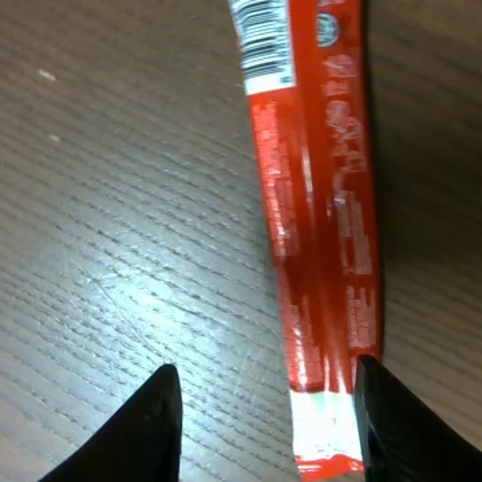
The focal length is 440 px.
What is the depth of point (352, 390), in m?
0.12
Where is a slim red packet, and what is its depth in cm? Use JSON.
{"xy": [301, 35], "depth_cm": 10.3}
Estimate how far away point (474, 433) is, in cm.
13.1
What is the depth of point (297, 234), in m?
0.12
